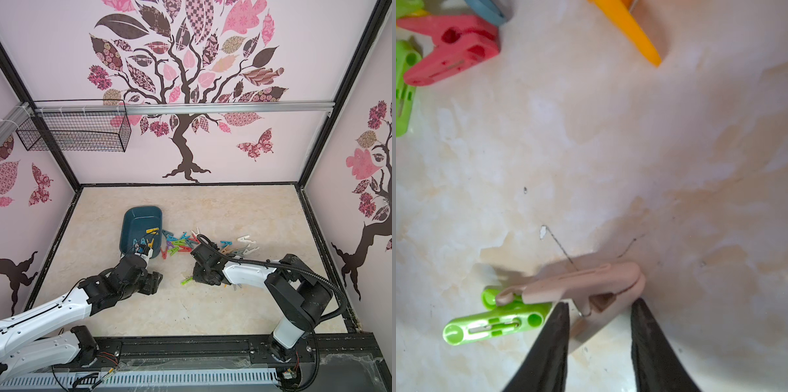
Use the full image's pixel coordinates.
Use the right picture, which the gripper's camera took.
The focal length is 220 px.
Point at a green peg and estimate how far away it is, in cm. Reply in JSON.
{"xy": [497, 322], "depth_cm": 10.8}
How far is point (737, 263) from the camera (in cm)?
8.1
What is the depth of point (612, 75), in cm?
8.7
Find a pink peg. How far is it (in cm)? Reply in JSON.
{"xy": [582, 283], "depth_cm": 9.3}
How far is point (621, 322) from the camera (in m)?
0.104
